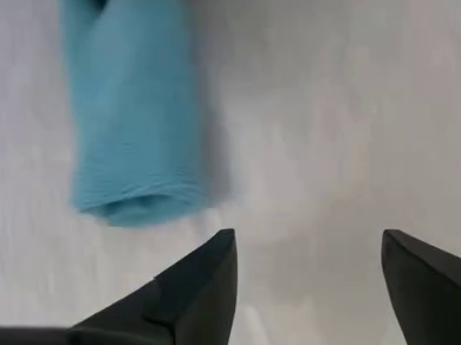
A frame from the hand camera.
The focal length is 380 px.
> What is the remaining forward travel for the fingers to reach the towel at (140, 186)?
2.5 in
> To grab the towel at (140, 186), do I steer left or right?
Left
